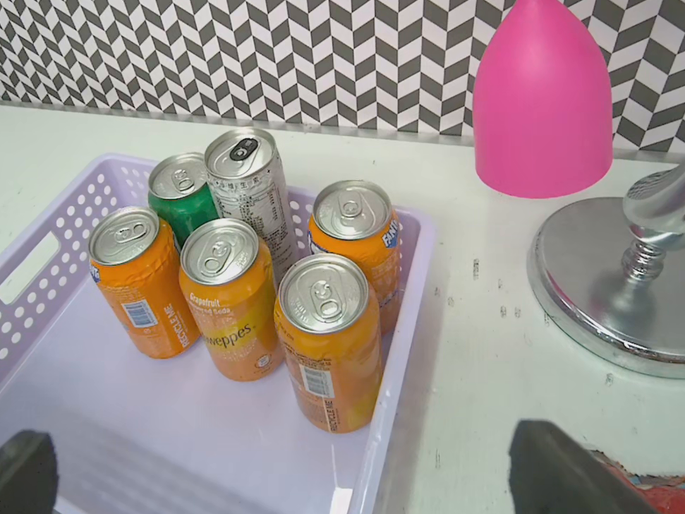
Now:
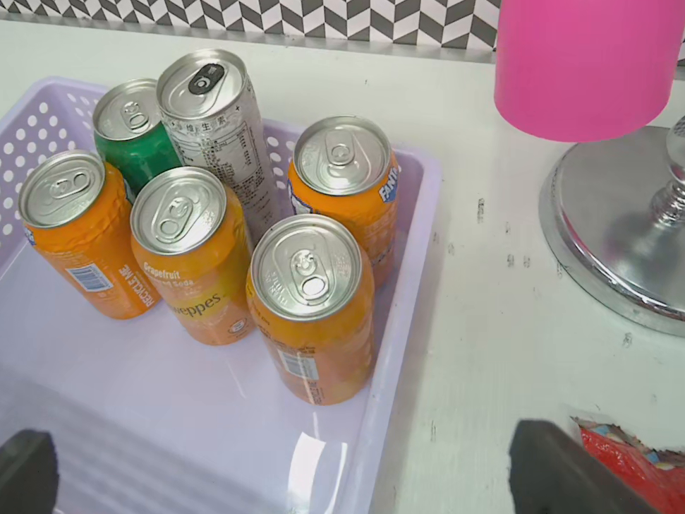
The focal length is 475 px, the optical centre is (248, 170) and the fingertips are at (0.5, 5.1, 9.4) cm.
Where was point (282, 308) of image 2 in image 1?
[304, 325]
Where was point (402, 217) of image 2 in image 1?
[402, 269]
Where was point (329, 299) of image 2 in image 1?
[343, 318]
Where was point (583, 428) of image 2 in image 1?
[578, 443]
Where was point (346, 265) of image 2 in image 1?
[355, 293]
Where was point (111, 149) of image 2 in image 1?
[162, 206]
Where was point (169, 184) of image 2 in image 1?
[212, 231]
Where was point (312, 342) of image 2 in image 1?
[329, 355]
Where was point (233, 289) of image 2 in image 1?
[261, 322]
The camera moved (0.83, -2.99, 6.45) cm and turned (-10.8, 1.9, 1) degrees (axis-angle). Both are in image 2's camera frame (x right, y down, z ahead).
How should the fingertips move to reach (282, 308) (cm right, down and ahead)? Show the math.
Match in image 1: (304, 325)
Lens distortion: small
Corrected for the turn = (304, 325) rotated by (10.8, -1.9, -1) degrees = (288, 229)
Parallax in y = 229 - 308 = -79 px
Pixels from centre = 229 - 170 = 59 px
Depth = (focal length * move down - pixels from centre * move ahead) / parallax = (475 * (-2.99) - 59 * 6.45) / (-79) = (-1420.25 - 380.55) / (-79) = -1800.8 / (-79) = 22.8 cm
Right of the camera: about 1.6 cm
Down from the camera: about 6.2 cm
From the fingertips = (right, down, depth) - fingertips = (1.6, 6.2, 22.8) - (0.5, 5.1, 9.4) = (1.1, 1.1, 13.4) cm
Is that point where the fingertips would close? no
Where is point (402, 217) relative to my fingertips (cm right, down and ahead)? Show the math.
Match in image 1: (402, 269)
Lens distortion: small, but non-square pixels can throw off triangulation
Estimated depth: about 30.8 cm
Right of the camera: about 9.9 cm
Down from the camera: about 2.9 cm
From the fingertips = (right, down, depth) - fingertips = (9.9, 2.9, 30.8) - (0.5, 5.1, 9.4) = (9.4, -2.2, 21.4) cm
Is that point where the fingertips would close? no
